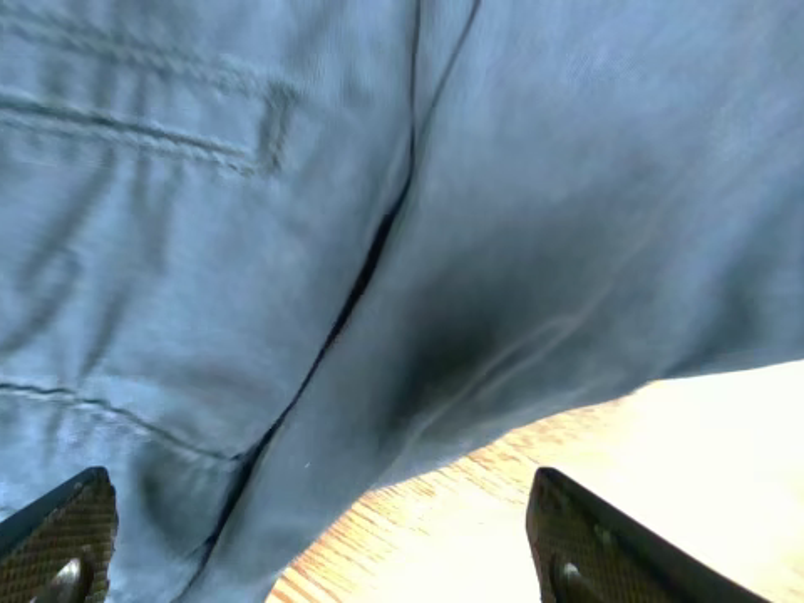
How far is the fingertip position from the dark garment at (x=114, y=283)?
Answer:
2.2 inches
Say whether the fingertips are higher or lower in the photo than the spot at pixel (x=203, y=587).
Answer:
higher
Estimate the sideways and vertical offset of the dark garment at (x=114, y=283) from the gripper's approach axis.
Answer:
left 1.6 inches, up 1.2 inches
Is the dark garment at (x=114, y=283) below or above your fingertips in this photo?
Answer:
above
